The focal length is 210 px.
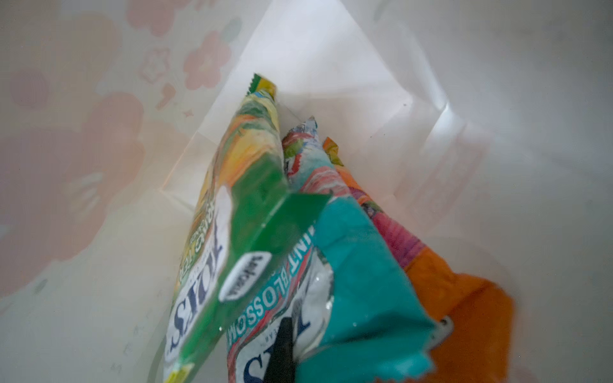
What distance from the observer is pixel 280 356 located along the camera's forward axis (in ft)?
0.22

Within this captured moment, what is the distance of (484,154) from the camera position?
5.13 inches

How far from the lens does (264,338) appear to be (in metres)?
0.09

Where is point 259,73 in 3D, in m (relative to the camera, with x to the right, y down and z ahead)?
(-0.026, -0.089, 0.154)

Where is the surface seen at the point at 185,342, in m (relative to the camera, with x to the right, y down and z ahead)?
(-0.041, 0.047, 0.079)

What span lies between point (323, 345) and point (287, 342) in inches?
0.52

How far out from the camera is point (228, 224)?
0.239ft

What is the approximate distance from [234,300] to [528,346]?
15.0 cm

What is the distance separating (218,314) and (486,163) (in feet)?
0.53

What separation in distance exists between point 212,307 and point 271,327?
0.089 feet

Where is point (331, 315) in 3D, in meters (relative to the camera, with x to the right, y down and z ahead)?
(0.012, 0.033, 0.071)

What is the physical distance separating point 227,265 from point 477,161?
0.15 metres

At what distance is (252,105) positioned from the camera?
0.422 ft

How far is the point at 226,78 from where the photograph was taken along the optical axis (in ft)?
0.51

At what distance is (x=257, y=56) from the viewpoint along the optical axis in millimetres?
150

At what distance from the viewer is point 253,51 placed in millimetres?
148

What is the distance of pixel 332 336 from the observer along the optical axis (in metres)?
0.07
